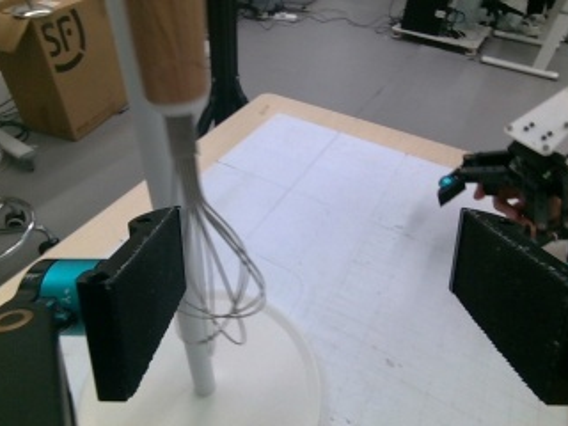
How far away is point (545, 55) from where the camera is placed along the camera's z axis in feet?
8.848

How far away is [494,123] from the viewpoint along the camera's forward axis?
6.994 ft

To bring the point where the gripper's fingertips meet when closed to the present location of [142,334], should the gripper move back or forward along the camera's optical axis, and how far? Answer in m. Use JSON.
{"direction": "back", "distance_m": 0.036}

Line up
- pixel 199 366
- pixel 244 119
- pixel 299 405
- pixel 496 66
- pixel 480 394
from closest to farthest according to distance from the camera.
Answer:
pixel 199 366 < pixel 299 405 < pixel 480 394 < pixel 244 119 < pixel 496 66

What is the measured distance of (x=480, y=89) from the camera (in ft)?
8.088

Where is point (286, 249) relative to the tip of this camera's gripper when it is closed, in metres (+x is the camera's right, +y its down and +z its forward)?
(-0.006, 0.038, 0.371)

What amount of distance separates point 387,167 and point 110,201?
114.8 cm

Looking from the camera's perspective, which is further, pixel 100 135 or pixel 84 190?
pixel 100 135

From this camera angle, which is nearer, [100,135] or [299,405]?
[299,405]

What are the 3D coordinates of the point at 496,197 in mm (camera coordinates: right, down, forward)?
(268, -19, 486)

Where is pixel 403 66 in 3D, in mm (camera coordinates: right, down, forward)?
(830, -1016, 2668)

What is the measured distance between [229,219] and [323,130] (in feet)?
0.951

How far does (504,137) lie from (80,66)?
2071 millimetres

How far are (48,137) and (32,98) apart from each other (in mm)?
182

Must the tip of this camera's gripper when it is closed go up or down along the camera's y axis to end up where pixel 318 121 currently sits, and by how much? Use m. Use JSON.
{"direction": "up", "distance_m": 0.184}

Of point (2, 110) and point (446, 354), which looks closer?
point (446, 354)

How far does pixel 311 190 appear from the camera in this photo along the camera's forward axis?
575 millimetres

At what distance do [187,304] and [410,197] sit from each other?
16.72 inches

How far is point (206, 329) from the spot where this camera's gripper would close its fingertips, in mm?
197

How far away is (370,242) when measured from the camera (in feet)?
1.656

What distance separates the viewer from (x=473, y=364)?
0.387m

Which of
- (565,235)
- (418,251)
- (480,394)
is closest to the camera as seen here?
(480,394)

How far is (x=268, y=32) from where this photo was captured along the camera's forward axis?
9.817 ft

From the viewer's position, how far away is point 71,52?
5.075 feet

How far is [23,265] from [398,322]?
1.195 m

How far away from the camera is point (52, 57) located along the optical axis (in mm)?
1469

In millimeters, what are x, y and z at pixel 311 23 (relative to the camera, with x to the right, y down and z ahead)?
(230, -1585, 3221)
